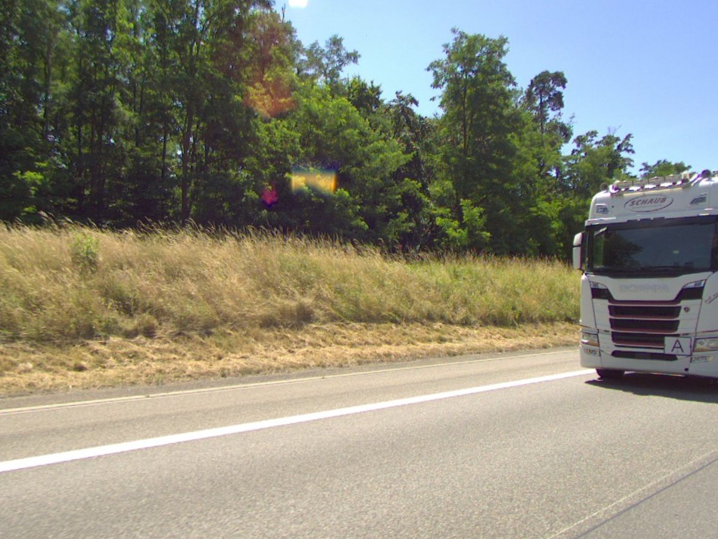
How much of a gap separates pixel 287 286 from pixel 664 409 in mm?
9895

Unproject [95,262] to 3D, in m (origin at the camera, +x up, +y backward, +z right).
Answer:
(0.18, -13.61, -6.06)

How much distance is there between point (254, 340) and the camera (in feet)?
45.5

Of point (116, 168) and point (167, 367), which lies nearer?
point (167, 367)

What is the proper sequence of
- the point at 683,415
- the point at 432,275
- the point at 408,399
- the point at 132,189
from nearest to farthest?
the point at 683,415
the point at 408,399
the point at 432,275
the point at 132,189

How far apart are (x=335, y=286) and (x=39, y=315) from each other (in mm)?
8641

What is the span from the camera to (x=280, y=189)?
29.8m

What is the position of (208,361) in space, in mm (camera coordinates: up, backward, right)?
(-1775, -12179, -3046)

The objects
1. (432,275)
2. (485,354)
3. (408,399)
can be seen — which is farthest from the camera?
(432,275)

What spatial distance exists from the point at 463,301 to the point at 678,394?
11.9 meters

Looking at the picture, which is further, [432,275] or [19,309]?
[432,275]

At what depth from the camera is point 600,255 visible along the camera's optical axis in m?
13.0

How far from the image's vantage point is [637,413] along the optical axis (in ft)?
28.8

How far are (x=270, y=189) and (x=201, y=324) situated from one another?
16.7m

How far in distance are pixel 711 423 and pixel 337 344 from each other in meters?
8.62

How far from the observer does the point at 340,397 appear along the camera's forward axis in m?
9.46

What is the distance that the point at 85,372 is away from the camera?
10.1 meters

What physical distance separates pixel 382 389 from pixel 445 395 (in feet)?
3.55

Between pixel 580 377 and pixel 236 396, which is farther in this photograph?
pixel 580 377

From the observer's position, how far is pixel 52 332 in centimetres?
1113

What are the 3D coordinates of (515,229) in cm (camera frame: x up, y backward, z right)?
(248, -4293, 1003)

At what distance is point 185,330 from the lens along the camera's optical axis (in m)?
13.1

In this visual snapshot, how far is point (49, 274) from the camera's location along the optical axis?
12.3m
